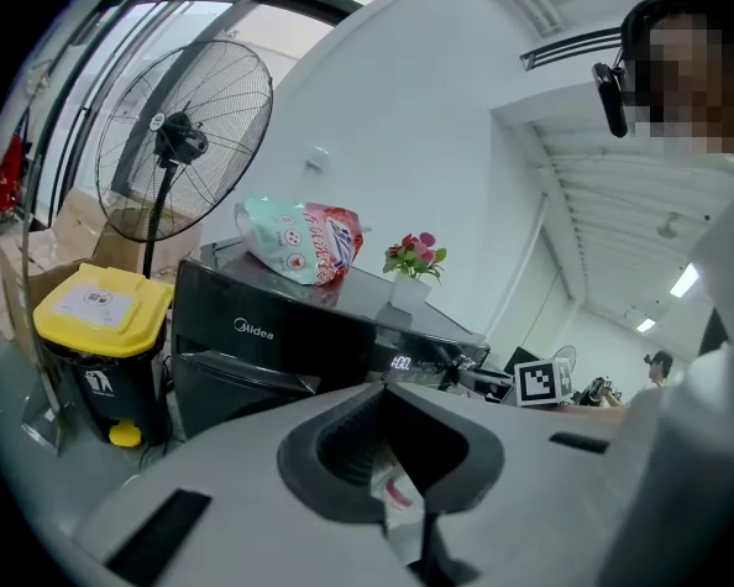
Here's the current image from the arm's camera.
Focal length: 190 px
I'm trying to figure out if pixel (239, 300) or pixel (253, 273) is closer to the camera. Which?
Answer: Pixel (239, 300)
I'm trying to figure out if pixel (493, 283) or pixel (288, 193) is closer to the camera. Which?
Answer: Pixel (288, 193)
I'm trying to figure out if pixel (462, 168) or pixel (502, 229) is closer to the camera. Which?
Answer: Pixel (462, 168)
What's the distance between pixel (288, 193) and pixel (407, 216)? Roughly is fine.
Answer: 65 centimeters
Checking: how far is pixel (407, 216) from my camera right now? Roughly is fine.
Answer: 103 centimeters
